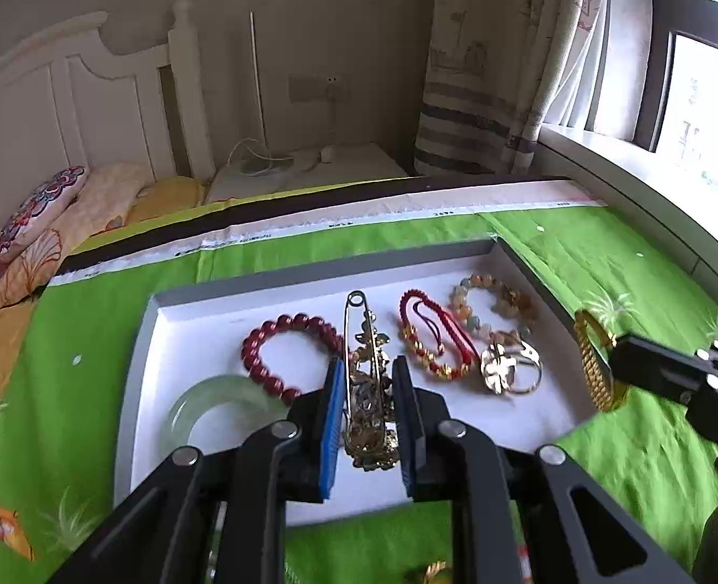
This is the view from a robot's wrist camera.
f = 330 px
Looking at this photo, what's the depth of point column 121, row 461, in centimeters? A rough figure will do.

12 cm

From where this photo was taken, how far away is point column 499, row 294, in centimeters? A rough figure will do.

25 cm

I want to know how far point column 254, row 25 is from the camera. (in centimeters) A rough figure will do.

65 cm

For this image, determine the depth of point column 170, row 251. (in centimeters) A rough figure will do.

31 cm

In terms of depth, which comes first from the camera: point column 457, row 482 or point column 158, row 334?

point column 457, row 482

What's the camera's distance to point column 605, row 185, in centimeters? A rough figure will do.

41 cm

